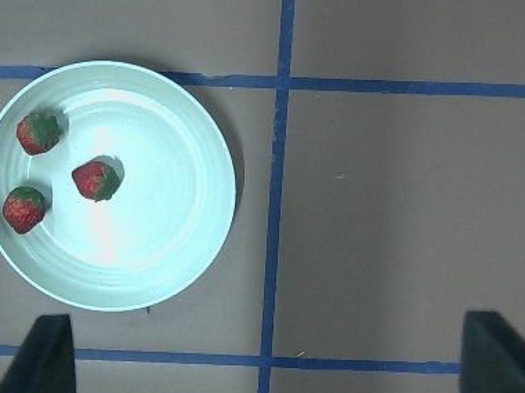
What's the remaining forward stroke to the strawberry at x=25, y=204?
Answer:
About 320 mm.
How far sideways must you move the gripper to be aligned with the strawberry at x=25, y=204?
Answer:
Left 165 mm.
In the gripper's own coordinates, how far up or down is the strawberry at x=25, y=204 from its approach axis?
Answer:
Down 56 mm.
